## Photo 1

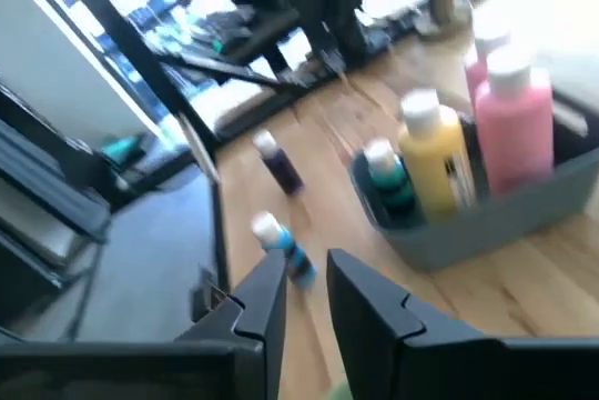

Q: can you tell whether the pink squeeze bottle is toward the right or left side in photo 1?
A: right
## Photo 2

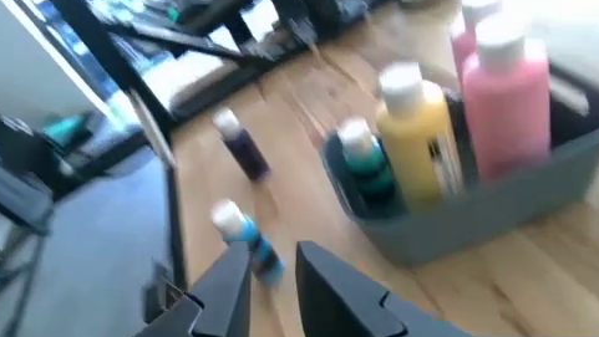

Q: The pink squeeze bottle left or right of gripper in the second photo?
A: right
